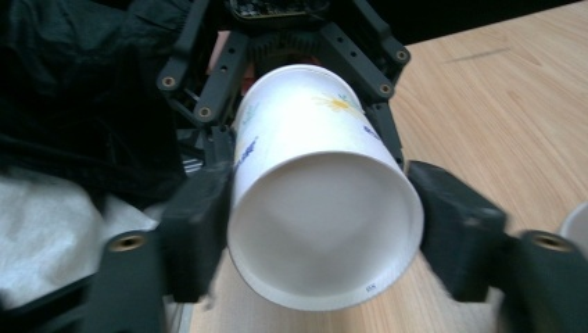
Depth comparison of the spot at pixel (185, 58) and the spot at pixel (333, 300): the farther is the spot at pixel (185, 58).
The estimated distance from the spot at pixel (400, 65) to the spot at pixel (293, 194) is 11 cm.
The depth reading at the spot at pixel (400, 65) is 15 cm.
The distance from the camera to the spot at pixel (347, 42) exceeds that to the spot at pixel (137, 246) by 9 cm.
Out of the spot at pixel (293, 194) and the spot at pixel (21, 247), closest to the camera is the spot at pixel (293, 194).
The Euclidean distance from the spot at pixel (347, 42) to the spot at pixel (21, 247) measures 26 cm.
